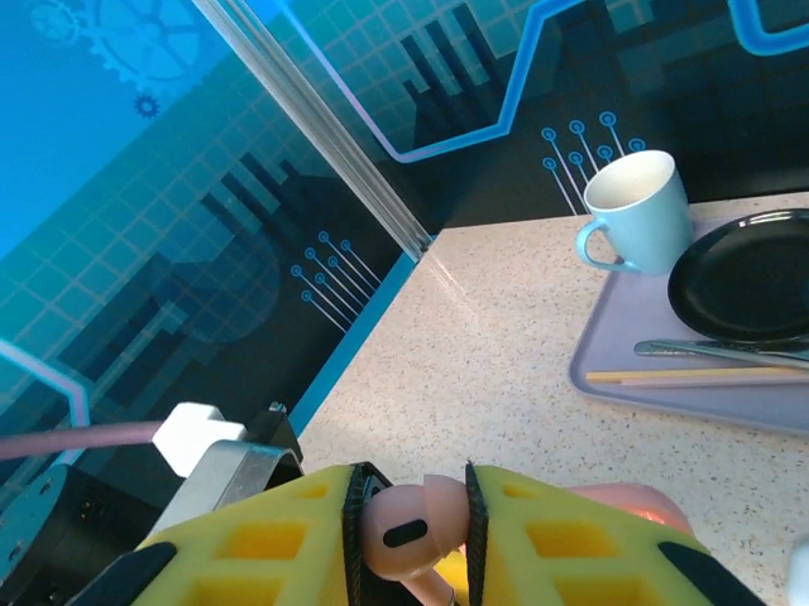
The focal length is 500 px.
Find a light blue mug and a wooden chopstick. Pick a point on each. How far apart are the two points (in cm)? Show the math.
Light blue mug: at (638, 212), depth ≈ 44.0 cm
Wooden chopstick: at (683, 374), depth ≈ 40.7 cm
Gap across the image ≈ 14.2 cm
Depth gap = 44.0 - 40.7 = 3.3 cm
Total distance = sqrt(gap across the image^2 + depth gap^2) = sqrt(14.2^2 + 3.3^2) = 14.6 cm
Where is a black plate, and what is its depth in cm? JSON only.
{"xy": [746, 288], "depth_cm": 42.1}
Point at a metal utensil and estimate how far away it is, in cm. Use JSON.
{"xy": [721, 350], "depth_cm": 39.3}
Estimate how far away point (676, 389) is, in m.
0.41
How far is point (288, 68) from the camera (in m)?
0.72
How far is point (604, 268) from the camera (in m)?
0.49
